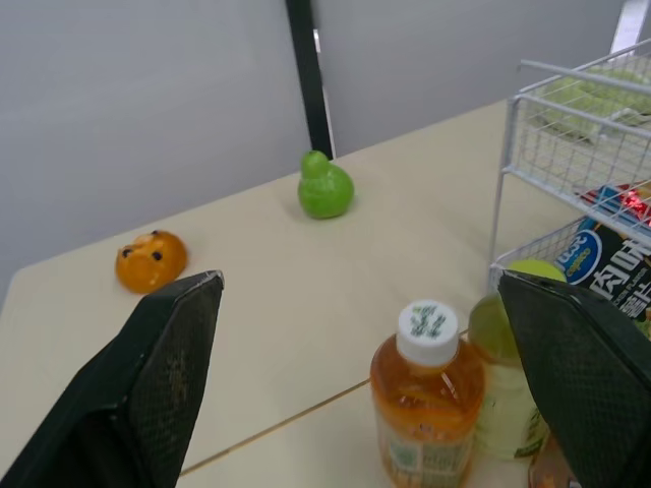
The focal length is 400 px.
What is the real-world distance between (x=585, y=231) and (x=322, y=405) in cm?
25.6

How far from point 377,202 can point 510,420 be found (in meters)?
0.354

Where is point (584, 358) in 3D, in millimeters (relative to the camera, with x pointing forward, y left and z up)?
(69, -45, -20)

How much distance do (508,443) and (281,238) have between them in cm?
34.9

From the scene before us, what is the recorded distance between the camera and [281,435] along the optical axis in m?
0.318

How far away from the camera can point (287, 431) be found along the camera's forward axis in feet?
1.049

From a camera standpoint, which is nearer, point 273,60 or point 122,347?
point 122,347

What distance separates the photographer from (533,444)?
0.834 ft

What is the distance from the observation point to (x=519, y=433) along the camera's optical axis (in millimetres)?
245

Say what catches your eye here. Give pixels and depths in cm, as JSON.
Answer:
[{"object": "white-capped bottle", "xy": [427, 402], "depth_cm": 20.2}]

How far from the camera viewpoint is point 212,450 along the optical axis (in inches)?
12.46

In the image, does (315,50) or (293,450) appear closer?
(293,450)

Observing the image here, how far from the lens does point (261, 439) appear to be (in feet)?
1.042

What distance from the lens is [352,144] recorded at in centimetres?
84.0

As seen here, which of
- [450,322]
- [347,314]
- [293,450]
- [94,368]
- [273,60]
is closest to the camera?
[94,368]

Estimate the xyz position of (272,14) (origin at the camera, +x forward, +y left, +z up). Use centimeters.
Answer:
(64.1, 9.0, 37.1)

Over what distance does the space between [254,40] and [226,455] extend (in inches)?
23.96

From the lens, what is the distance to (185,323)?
2.92 inches
